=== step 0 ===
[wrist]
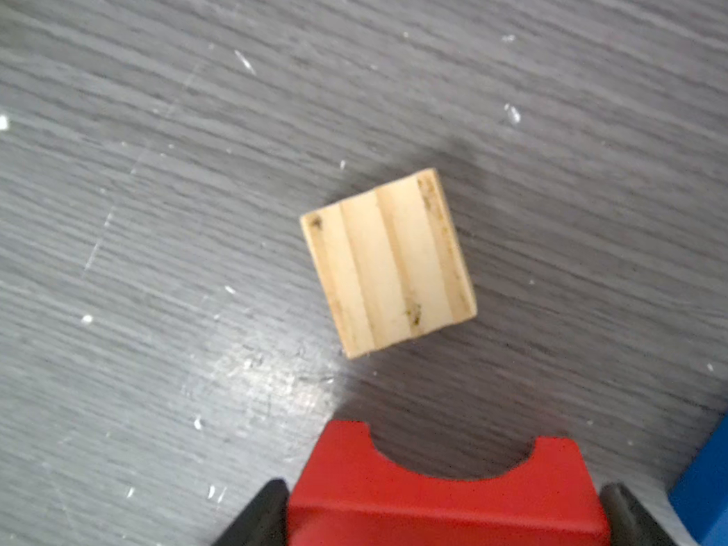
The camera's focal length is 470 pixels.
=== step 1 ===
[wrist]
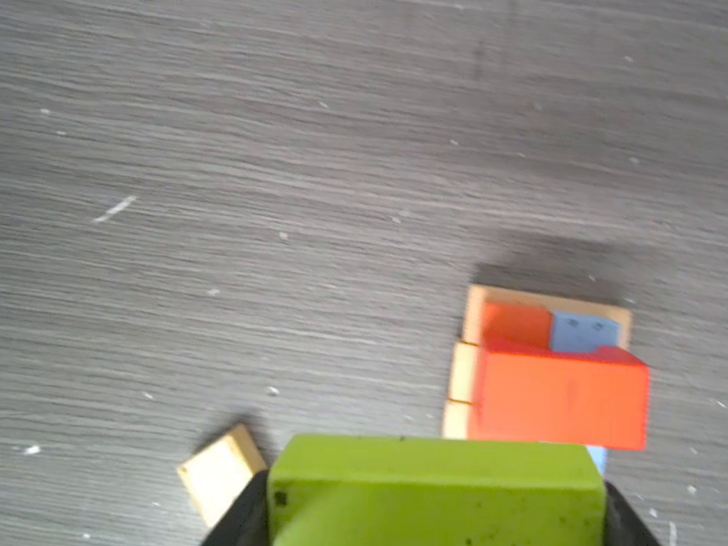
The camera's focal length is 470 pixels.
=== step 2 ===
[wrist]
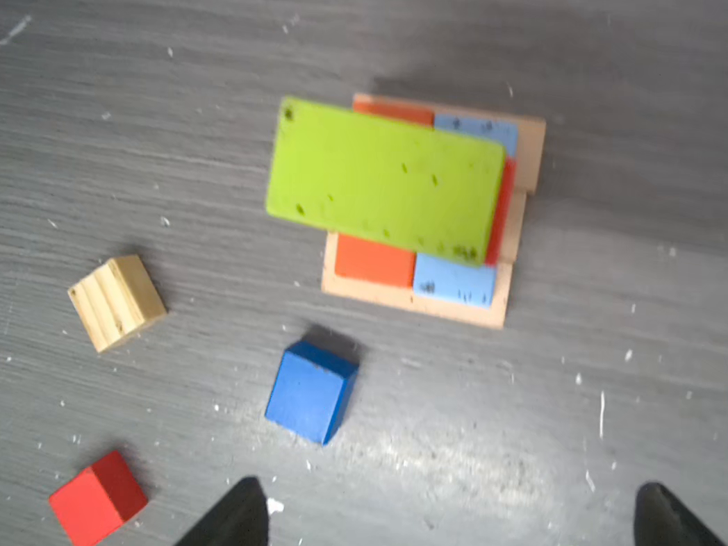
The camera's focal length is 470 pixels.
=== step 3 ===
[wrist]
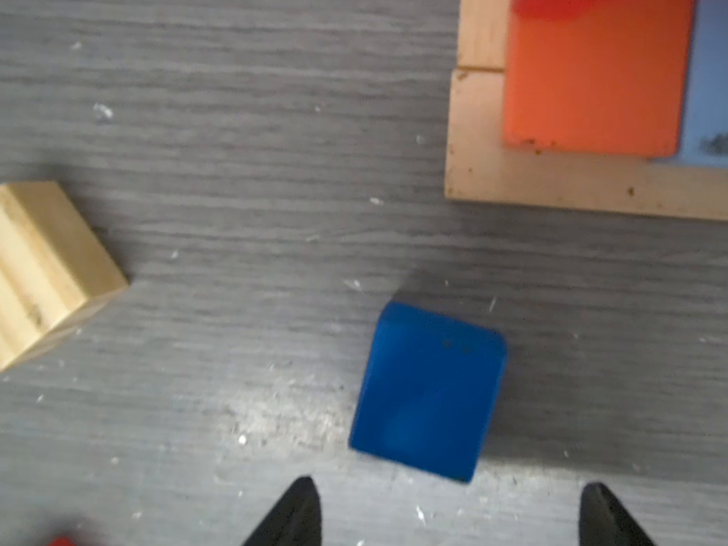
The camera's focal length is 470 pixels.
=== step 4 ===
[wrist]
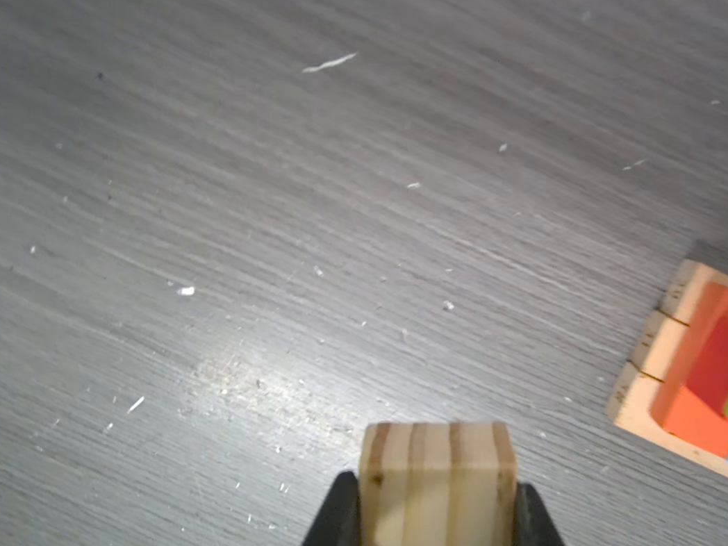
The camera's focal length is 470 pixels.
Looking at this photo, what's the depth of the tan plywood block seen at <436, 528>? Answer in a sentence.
The camera sees the tan plywood block seen at <436, 528> at a depth of 9.0 cm.

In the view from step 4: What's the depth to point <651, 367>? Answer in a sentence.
Point <651, 367> has a depth from the camera of 18.3 cm.

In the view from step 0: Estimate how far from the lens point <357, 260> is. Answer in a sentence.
Looking through the camera, point <357, 260> is about 9.5 cm away.

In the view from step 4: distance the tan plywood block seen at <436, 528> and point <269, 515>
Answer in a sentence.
The tan plywood block seen at <436, 528> and point <269, 515> sit about 18.1 cm from each other.

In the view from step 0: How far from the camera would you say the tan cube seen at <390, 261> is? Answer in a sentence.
Relative to the camera, the tan cube seen at <390, 261> sits at a depth of 9.3 cm.

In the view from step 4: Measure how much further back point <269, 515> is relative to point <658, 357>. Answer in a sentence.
The distance from the camera to point <269, 515> minus the distance to point <658, 357> comes out to 6.8 cm.

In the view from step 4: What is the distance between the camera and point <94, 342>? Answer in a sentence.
The range from the camera to point <94, 342> is 25.4 cm.

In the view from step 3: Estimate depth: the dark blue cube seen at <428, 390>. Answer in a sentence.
The dark blue cube seen at <428, 390> is at a depth of 10.0 cm.

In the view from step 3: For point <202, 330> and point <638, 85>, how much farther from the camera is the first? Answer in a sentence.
The depth gap between point <638, 85> and the farther point <202, 330> is 6.5 cm.

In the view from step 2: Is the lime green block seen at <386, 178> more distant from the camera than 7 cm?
Yes

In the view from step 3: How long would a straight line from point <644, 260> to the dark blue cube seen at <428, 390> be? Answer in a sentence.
The straight-line distance between point <644, 260> and the dark blue cube seen at <428, 390> is 5.6 cm.

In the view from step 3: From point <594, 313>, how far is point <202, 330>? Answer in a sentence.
The segment joining point <594, 313> and point <202, 330> has a length of 9.7 cm.

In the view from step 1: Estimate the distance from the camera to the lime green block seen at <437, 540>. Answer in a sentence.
By my estimate, the lime green block seen at <437, 540> is 8.3 cm from the camera.

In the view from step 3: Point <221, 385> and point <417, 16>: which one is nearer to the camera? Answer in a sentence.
Of point <221, 385> and point <417, 16>, the shallower in depth is point <417, 16>.

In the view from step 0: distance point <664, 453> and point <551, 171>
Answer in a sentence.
The segment joining point <664, 453> and point <551, 171> has a length of 6.8 cm.

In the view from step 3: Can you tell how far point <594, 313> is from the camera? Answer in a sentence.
The scene depth at point <594, 313> is 10.2 cm.

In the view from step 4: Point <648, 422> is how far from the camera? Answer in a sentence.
Point <648, 422> lies at roughly 18.7 cm from the camera.

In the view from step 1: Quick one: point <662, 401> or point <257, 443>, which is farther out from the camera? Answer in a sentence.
Looking at point <257, 443> and point <662, 401>, the one further back is point <257, 443>.

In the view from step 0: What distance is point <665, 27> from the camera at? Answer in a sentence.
Point <665, 27> has a depth from the camera of 8.3 cm.

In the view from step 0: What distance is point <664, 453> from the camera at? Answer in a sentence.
Point <664, 453> has a depth from the camera of 10.1 cm.

